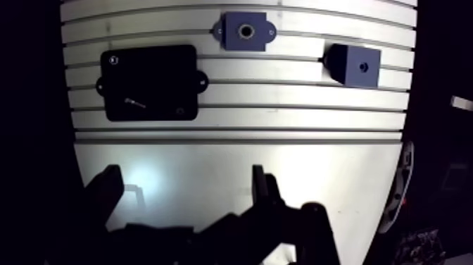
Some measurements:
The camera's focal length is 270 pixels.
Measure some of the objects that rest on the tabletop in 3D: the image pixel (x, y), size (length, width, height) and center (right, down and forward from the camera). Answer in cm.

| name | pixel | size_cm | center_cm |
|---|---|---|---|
| blue block with hole | [349, 65] | [9.6, 7.6, 7.1] | [22.3, -13.3, 48.5] |
| blue block with hole | [235, 31] | [11.9, 7.4, 2.9] | [1.6, -19.0, 48.4] |

